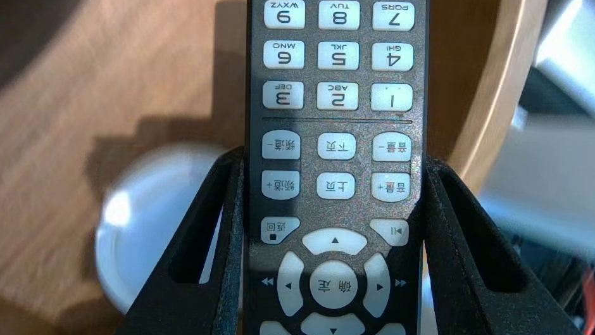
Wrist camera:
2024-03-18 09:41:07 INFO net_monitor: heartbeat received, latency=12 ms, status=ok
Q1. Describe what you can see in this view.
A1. A black remote control with white buttons is held between two black gripper fingers, and it appears upside down. Behind it is a blurry brown, wood-like surface with a round white object on the left. A curved light-brown edge runs along the right, with a blurred background beyond it.

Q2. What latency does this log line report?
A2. 12 ms

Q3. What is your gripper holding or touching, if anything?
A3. It is holding a black remote control between its two black fingers.

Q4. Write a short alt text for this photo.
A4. Upside-down remote control in a robot gripper

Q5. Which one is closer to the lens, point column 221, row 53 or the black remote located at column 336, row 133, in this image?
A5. the black remote located at column 336, row 133

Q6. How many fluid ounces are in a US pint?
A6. 16 US fluid ounces

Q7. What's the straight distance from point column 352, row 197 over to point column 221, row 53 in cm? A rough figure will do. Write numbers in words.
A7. fifteen centimetres

